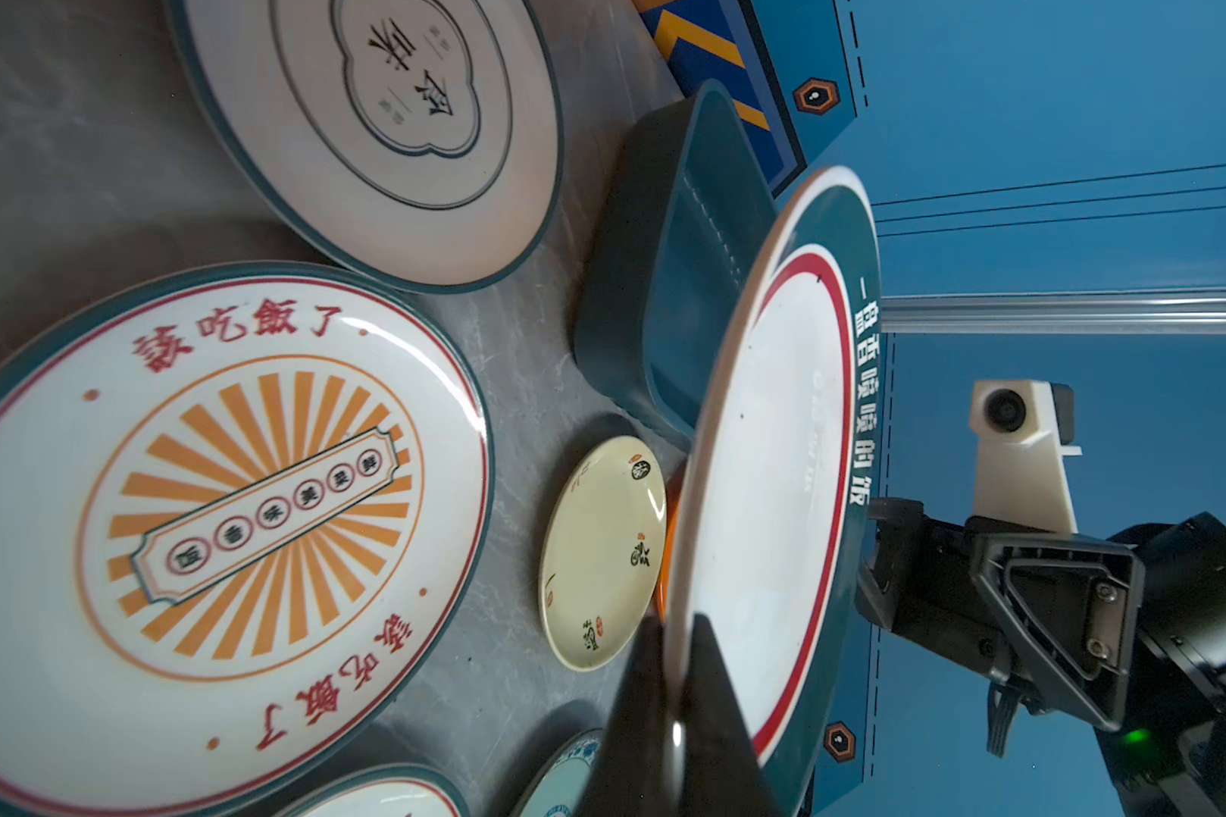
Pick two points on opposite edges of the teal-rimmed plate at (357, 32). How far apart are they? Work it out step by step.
Real span ~ 17.6 cm
Opposite edges: (199, 100), (558, 100)
Span in the image = 558 - 199 = 359 px
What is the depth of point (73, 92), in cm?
15.2
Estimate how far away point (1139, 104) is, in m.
0.451
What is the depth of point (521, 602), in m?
0.318
